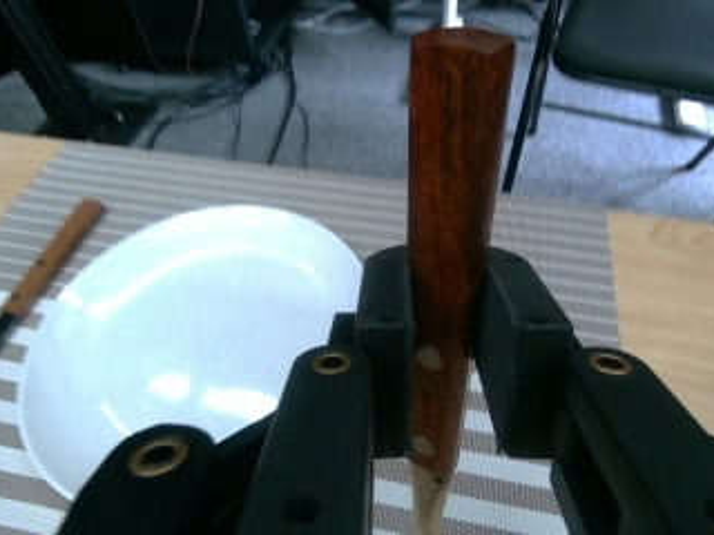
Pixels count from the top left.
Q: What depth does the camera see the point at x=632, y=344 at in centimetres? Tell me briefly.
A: The camera is separated from the point at x=632, y=344 by 27.8 cm.
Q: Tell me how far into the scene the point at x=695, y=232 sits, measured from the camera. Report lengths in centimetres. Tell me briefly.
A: Seen from the camera, the point at x=695, y=232 lies at a depth of 32.5 cm.
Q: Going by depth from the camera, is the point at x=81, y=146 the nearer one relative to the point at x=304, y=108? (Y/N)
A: Y
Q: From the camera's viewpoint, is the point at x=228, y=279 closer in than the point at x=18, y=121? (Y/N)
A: Y
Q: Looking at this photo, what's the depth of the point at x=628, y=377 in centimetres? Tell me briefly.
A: From the lens, the point at x=628, y=377 is about 6.5 cm away.
